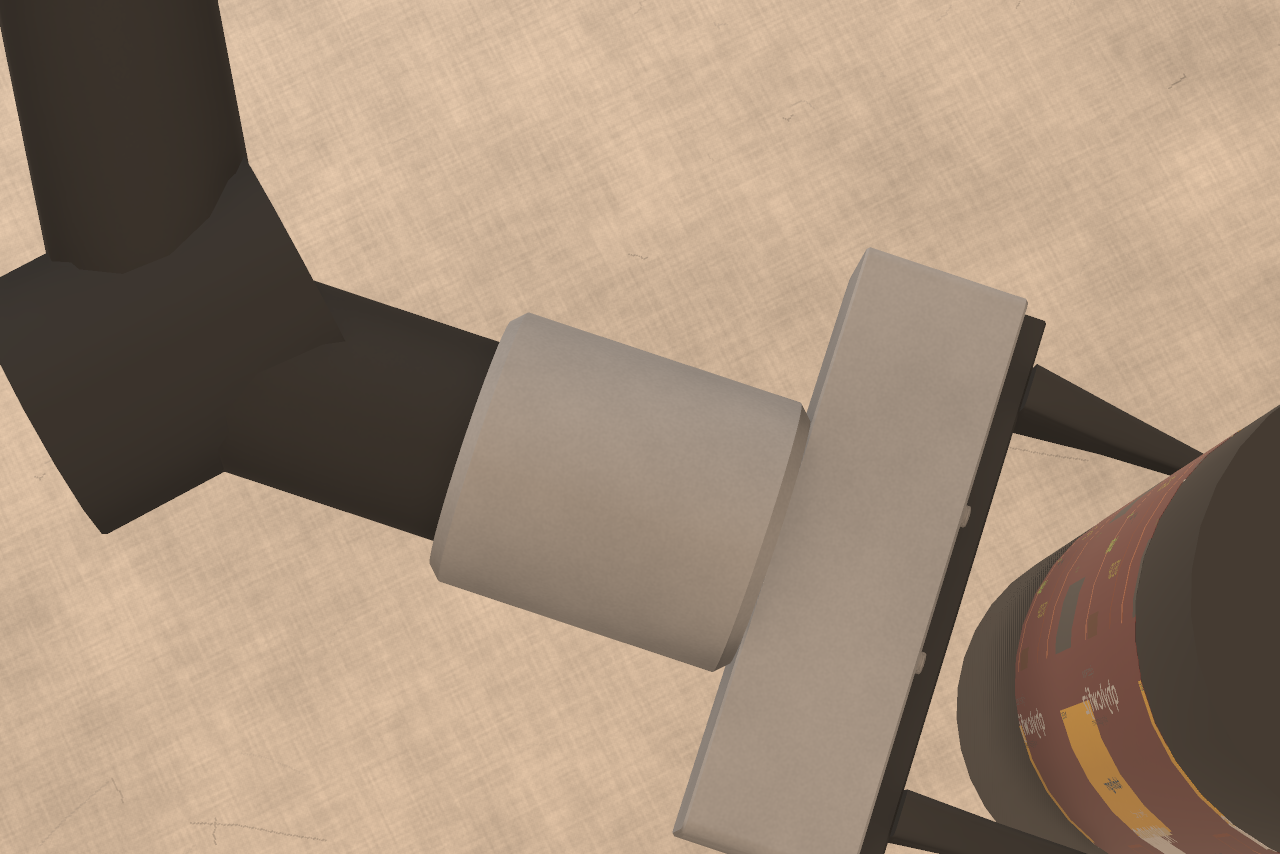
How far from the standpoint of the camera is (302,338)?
1.948ft

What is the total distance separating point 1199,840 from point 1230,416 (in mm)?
417

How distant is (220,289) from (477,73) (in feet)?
1.245

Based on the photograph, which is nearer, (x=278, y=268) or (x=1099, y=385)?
(x=278, y=268)

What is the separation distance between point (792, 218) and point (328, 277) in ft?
0.523

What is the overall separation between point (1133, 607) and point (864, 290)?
0.132 metres

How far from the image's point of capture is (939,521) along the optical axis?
60.4 centimetres

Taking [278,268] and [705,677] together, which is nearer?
[278,268]

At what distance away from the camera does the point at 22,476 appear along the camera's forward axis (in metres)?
0.925

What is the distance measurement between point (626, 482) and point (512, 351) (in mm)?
38

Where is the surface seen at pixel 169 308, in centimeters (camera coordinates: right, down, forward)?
(-10.0, -2.5, 58.9)

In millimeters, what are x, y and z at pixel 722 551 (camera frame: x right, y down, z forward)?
(18, 26, 586)

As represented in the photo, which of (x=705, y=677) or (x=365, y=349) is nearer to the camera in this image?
(x=365, y=349)

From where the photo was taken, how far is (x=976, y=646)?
0.679m

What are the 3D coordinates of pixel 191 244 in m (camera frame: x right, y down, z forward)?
(-0.096, -0.039, 0.592)

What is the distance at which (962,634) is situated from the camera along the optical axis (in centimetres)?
91.2

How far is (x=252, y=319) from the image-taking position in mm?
590

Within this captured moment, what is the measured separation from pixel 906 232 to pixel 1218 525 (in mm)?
485

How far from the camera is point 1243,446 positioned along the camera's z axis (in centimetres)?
46.8

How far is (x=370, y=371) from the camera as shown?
23.46 inches

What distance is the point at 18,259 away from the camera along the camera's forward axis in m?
0.942
